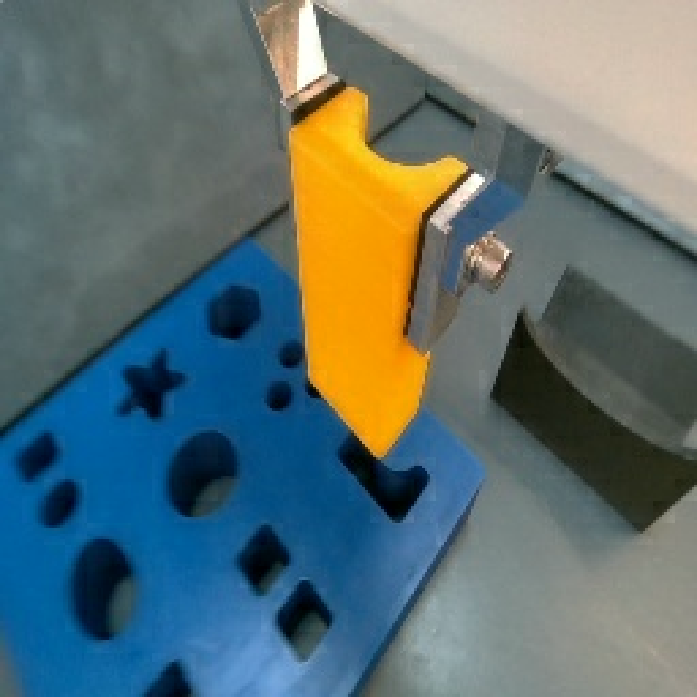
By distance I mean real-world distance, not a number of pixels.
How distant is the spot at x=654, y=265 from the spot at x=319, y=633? 38.6 centimetres
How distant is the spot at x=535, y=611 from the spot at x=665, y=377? 17.1 centimetres
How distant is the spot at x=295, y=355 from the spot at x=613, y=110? 25.6 centimetres
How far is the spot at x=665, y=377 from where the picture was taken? 31.3 centimetres
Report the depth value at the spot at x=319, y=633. 25.1 centimetres
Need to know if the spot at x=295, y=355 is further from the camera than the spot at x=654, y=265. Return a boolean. false
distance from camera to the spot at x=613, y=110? 6.1 centimetres
